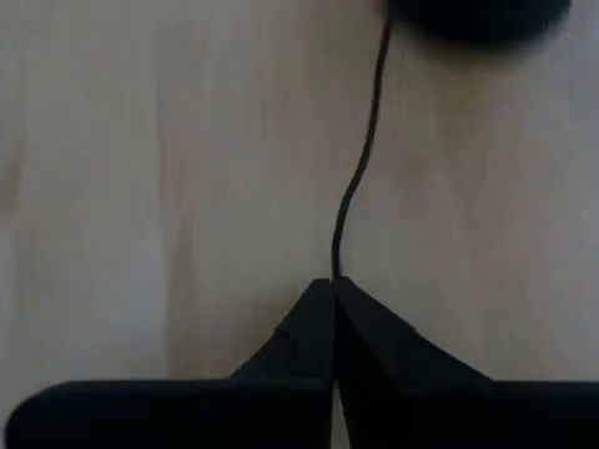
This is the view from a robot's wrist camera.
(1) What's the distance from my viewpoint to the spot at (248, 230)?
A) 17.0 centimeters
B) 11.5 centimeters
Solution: B
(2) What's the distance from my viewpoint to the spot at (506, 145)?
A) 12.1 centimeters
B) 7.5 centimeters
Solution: A
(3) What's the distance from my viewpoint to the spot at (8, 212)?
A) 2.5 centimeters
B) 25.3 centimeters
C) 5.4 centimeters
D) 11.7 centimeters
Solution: D
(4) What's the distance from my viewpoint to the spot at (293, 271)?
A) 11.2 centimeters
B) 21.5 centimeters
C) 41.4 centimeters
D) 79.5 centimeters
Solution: A
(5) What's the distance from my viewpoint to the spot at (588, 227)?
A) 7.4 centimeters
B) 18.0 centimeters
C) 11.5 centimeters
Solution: C
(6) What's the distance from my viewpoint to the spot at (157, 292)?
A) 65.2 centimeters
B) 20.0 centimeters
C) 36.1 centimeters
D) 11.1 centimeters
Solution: D
